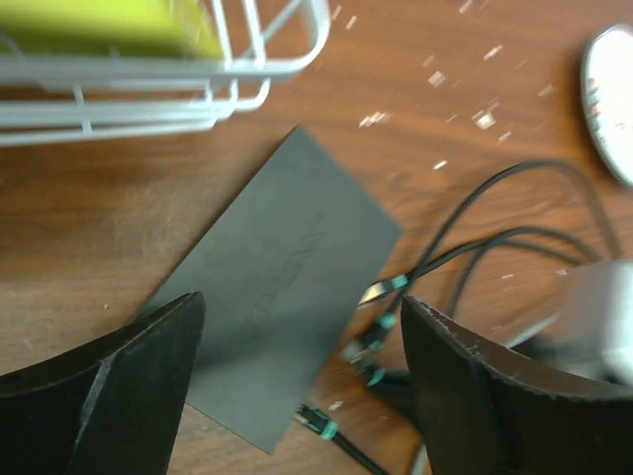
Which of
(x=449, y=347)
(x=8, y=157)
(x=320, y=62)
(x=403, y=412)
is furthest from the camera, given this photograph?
(x=320, y=62)

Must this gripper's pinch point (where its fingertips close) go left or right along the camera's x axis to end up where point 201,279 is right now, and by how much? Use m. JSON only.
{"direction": "left", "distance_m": 0.053}

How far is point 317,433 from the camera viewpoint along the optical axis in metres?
0.228

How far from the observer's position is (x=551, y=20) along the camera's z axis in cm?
42.5

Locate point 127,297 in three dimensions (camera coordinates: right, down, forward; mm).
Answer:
(-102, 30, 200)

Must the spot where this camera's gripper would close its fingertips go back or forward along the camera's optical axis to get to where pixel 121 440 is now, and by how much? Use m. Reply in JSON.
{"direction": "back", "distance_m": 0.064}

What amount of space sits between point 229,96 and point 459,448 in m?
0.221

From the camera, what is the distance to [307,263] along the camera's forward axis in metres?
0.224

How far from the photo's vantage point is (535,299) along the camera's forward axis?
35.7 centimetres

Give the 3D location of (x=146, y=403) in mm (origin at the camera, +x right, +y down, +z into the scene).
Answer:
(-45, 41, 97)

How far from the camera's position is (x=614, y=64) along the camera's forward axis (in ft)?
1.532

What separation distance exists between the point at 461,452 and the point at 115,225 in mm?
189

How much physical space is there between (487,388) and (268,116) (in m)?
0.216

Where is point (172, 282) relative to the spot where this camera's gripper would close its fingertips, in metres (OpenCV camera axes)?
(-0.065, -0.004, 0.040)

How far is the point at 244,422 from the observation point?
7.75 inches

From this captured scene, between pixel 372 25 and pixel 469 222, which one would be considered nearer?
pixel 372 25

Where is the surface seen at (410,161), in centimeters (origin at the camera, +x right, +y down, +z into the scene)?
(6.9, -6.2, 30.3)

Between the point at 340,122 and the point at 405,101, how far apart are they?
67 mm

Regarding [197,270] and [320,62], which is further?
[320,62]

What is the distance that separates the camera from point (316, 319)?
0.731 feet

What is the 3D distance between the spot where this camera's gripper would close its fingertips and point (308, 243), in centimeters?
8.1

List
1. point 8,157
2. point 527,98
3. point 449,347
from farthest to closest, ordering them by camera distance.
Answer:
point 527,98
point 8,157
point 449,347

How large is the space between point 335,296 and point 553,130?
0.327 metres

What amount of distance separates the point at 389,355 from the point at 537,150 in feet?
0.870

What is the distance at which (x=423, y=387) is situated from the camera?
0.117 metres

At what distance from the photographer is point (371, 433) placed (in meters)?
0.260

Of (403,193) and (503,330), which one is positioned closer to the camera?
(403,193)
